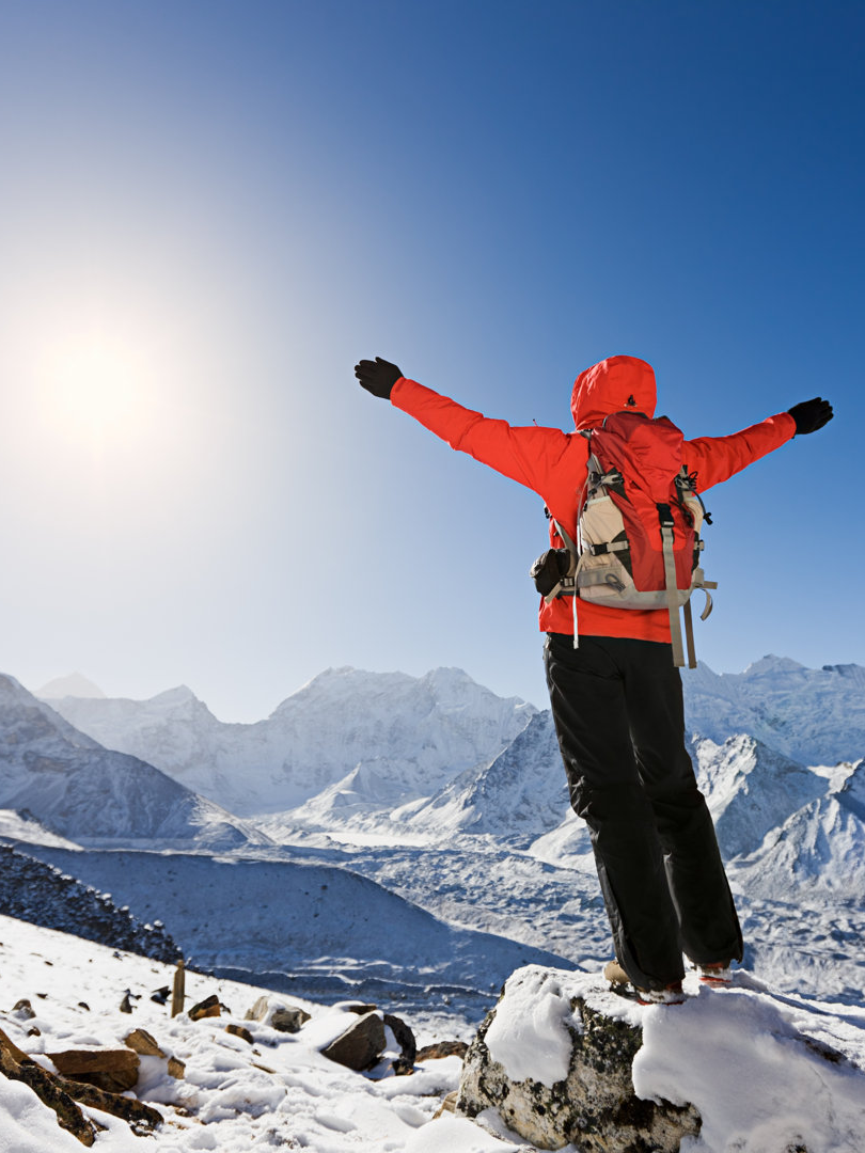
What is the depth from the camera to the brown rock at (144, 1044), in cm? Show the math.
Edge pixels: (131, 1030), (163, 1057)
True size parallel to the image plane ≈ 34.7 cm
Apparent size = √((163 − 131)² + (1057 − 1030)²) = 42 px
Focal length ≈ 600 px
Distance from the camera = focal length × true size ÷ apparent size = 600 × 34.7 ÷ 42 = 495.7 cm
